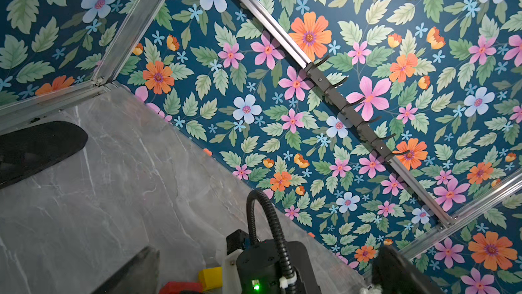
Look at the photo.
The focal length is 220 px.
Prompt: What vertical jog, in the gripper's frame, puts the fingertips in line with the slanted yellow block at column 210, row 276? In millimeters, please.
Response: 324 millimeters down

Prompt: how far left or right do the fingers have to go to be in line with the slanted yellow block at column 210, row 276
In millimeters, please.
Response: 113 millimeters to the left

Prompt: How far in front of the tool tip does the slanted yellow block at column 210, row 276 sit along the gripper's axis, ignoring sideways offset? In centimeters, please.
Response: 19.2 centimeters

